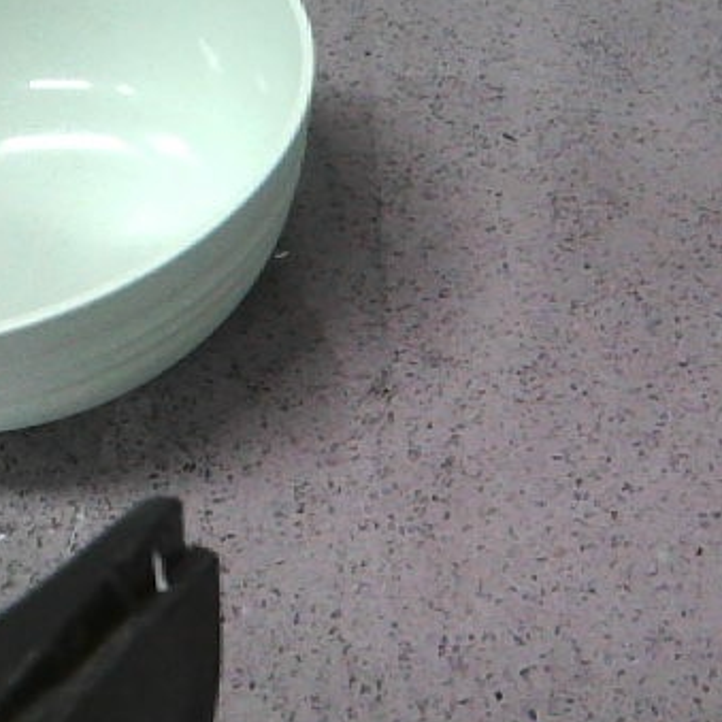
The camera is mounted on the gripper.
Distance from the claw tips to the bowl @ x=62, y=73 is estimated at 321 mm.
